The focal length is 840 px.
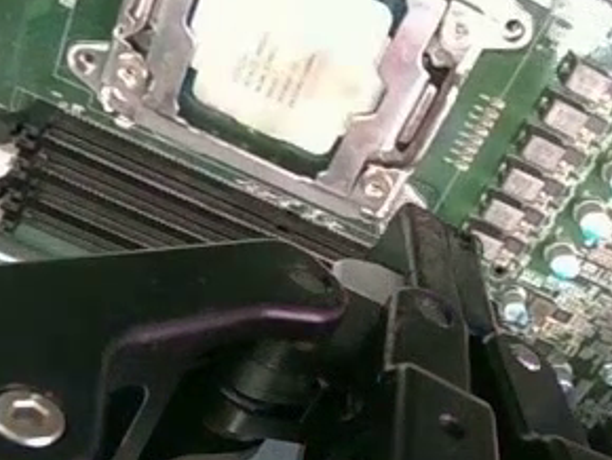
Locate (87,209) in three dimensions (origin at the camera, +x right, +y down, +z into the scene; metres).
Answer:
(-0.063, -0.005, 0.248)

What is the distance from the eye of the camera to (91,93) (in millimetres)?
233

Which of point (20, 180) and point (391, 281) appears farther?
point (20, 180)

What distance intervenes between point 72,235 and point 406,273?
146mm

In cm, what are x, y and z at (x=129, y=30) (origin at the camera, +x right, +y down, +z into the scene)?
(-4.4, -5.0, 21.7)

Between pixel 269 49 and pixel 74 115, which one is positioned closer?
pixel 269 49

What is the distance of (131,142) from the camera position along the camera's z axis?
0.779 feet

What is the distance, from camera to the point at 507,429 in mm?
105

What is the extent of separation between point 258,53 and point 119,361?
14.0 centimetres

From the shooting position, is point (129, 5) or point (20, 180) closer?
point (129, 5)

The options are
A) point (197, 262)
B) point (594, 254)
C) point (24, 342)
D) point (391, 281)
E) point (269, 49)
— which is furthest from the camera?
point (594, 254)

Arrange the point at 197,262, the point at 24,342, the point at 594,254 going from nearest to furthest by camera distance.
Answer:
the point at 24,342, the point at 197,262, the point at 594,254

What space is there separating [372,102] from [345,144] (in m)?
0.013

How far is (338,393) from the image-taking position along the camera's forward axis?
11.3 centimetres

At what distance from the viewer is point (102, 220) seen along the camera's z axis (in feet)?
0.820

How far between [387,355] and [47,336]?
0.043 meters

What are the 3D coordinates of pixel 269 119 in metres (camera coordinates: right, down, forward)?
(-0.009, -0.028, 0.221)

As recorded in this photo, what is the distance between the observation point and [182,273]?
0.326 feet

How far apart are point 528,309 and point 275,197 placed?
8.2 centimetres

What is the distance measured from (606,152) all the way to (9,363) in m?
0.183

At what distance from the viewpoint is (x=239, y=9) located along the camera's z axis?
0.208 meters

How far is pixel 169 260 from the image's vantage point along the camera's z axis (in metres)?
0.101

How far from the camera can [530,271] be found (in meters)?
0.241
